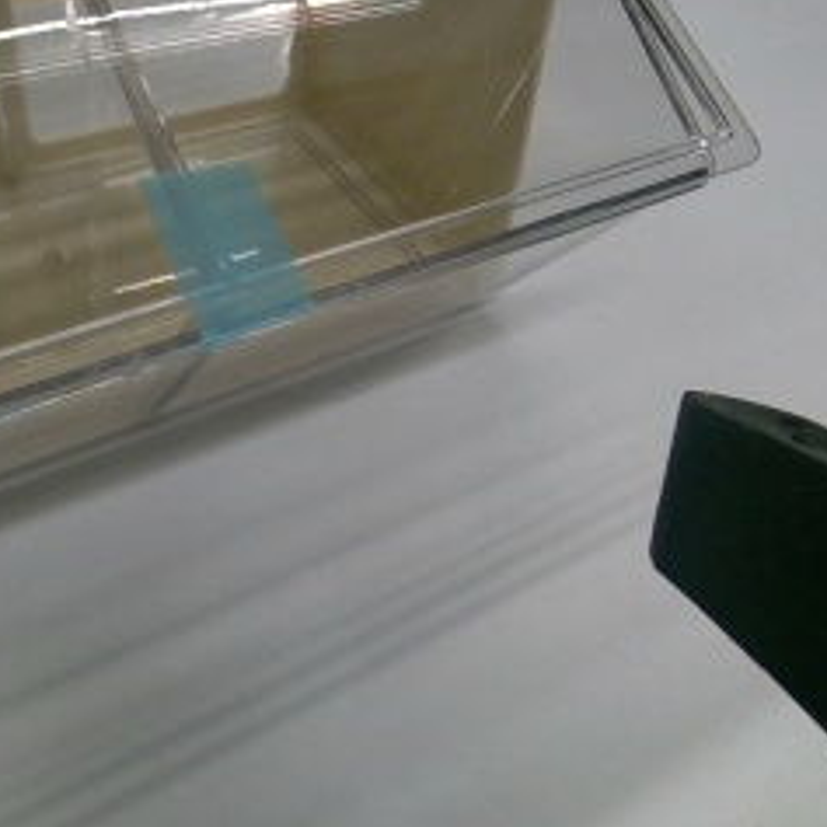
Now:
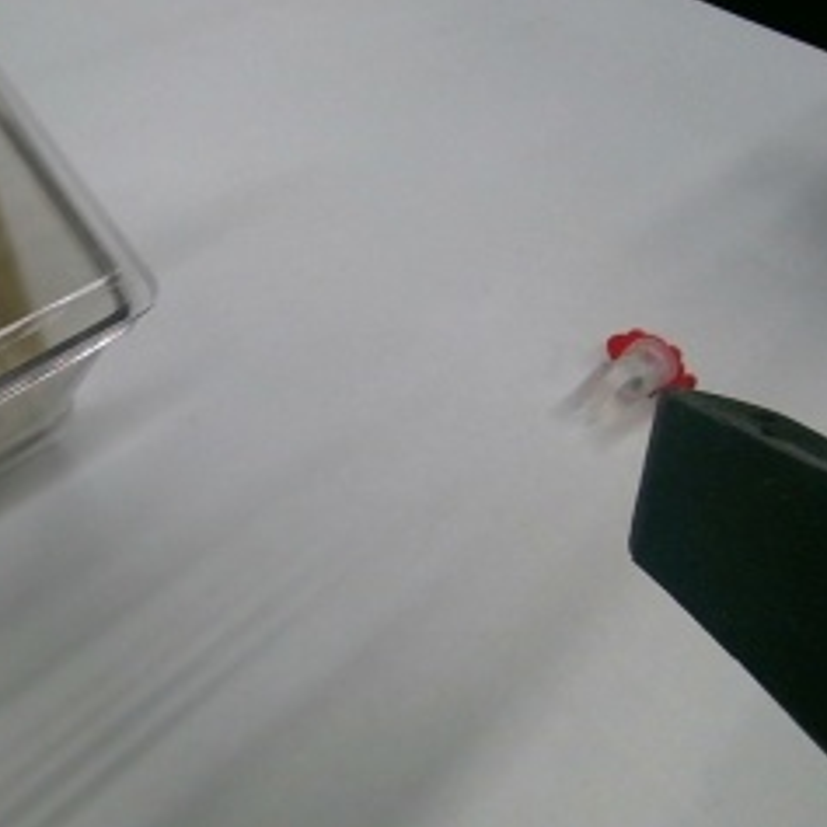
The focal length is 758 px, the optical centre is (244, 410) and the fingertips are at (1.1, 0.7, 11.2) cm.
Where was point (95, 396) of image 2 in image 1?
[545, 276]
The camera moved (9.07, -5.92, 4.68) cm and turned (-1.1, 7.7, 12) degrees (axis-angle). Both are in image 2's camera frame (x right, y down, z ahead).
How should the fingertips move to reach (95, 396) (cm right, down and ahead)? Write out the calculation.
Same point in image 1: (545, 276)
Lens distortion: small
Without the rotation = (545, 276) rotated by (1.1, -7.7, -12) degrees = (400, 219)
Parallax in x = 400 − 95 = 305 px
Pixels from centre = 400 − 244 = 156 px
Depth = (focal length × move right − pixels from centre × move ahead) ÷ parallax = (758 × 9.07 − 156 × 4.68) ÷ 305 = (6875.06 − 730.08) ÷ 305 = 6144.98 ÷ 305 = 20.1 cm
Right of the camera = (x − centre x) × depth ÷ focal length = (95 − 244) × 20.1 ÷ 758 = -4.0 cm
Down from the camera = (y − centre y) × depth ÷ focal length = (396 − 410) × 20.1 ÷ 758 = -0.4 cm
From the fingertips = (right, down, depth) − fingertips = (-4.0, -0.4, 20.1) − (1.1, 0.7, 11.2) = (-5.1, -1.1, 8.9) cm
Between the fingers? no
